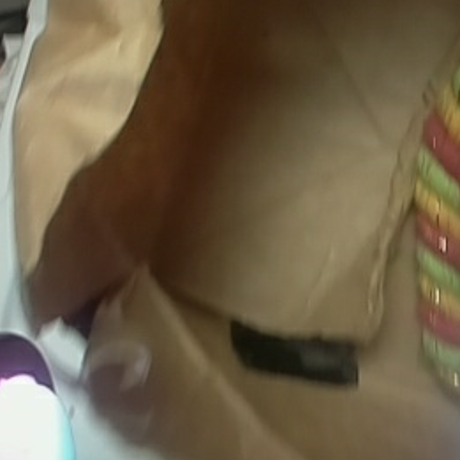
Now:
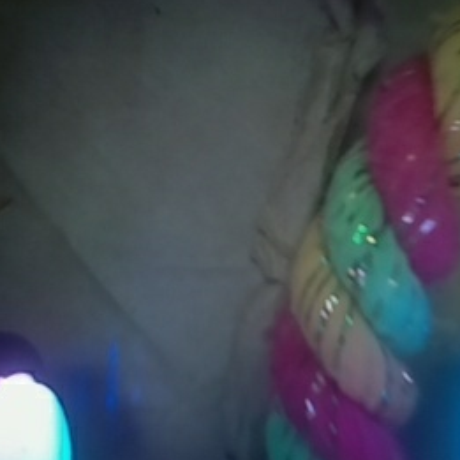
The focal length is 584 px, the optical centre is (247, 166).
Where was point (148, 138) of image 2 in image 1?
[391, 45]
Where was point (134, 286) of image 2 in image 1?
[375, 100]
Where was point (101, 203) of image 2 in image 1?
[368, 67]
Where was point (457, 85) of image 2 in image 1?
out of view
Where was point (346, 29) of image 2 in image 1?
out of view
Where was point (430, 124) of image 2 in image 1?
out of view
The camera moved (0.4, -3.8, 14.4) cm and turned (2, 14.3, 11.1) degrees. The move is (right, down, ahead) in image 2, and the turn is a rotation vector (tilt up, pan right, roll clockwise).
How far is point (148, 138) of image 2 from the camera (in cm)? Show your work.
Same point in image 1: (391, 45)
Lens distortion: small
Without the rotation = (391, 45) rotated by (-2, -14.3, -11.1) degrees = (220, 58)
Parallax in y = 58 - 138 = -80 px
Pixels from centre = 58 - 166 = -108 px
Depth = (focal length * move down - pixels from centre * move ahead) / parallax = (584 * (-3.8) - (-108) * 14.4) / (-80) = (-2219.2 - (-1555.2)) / (-80) = -664 / (-80) = 8.3 cm
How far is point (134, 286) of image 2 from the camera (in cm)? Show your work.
Same point in image 1: (375, 100)
Lens distortion: small
Without the rotation = (375, 100) rotated by (-2, -14.3, -11.1) degrees = (215, 113)
Parallax in y = 113 - 286 = -173 px
Pixels from centre = 113 - 166 = -53 px
Depth = (focal length * move down - pixels from centre * move ahead) / parallax = (584 * (-3.8) - (-53) * 14.4) / (-173) = (-2219.2 - (-763.2)) / (-173) = -1456 / (-173) = 8.4 cm
